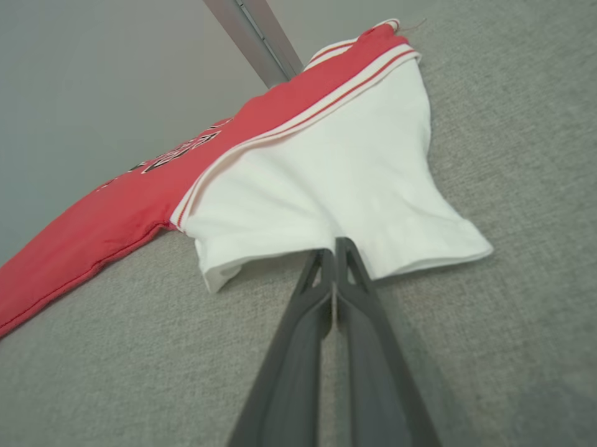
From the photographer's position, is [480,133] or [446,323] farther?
[480,133]

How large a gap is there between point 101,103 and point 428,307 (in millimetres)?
620

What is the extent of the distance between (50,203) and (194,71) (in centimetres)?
48.0

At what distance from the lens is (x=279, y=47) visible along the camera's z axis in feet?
1.57

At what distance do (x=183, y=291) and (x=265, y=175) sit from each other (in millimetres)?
67

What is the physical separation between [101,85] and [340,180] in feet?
1.79

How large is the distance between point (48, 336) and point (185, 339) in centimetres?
12.1

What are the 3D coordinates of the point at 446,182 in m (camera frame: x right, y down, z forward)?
(0.054, -0.015, 0.108)

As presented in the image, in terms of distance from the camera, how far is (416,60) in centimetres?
15.3

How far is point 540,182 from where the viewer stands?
3.57 inches

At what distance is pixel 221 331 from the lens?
12.3cm

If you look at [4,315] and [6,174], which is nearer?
[4,315]

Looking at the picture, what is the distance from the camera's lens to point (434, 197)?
104 mm

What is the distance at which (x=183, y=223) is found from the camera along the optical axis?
15.4 centimetres

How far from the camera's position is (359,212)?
0.372 ft

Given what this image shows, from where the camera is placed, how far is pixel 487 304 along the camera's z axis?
81 millimetres

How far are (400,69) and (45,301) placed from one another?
262mm

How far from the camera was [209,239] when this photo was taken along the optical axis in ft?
0.44

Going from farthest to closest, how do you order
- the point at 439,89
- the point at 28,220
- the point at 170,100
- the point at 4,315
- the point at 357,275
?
the point at 28,220 → the point at 170,100 → the point at 4,315 → the point at 439,89 → the point at 357,275

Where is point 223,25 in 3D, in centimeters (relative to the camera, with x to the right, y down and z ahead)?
(-10.9, -29.0, 44.9)

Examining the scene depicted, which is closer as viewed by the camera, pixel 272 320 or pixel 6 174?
pixel 272 320

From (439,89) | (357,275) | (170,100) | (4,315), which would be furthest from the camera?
(170,100)

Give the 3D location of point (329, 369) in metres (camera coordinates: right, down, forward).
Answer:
(0.010, 0.045, 0.094)
